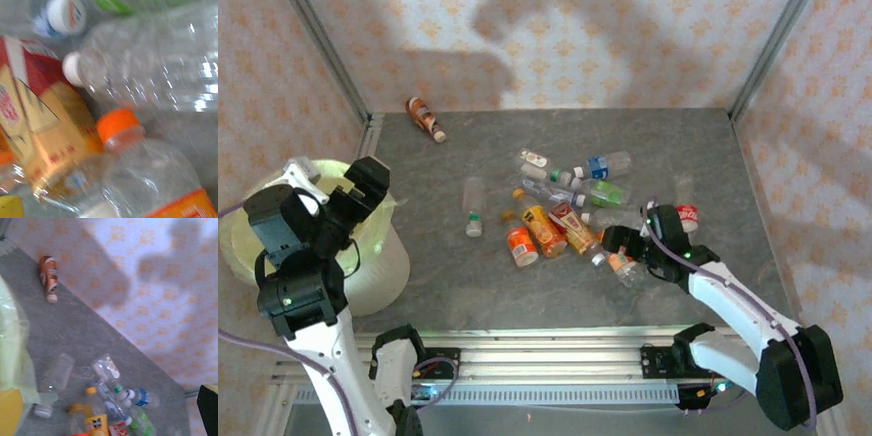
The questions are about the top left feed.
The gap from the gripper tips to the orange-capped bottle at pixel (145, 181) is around 3.5 cm.
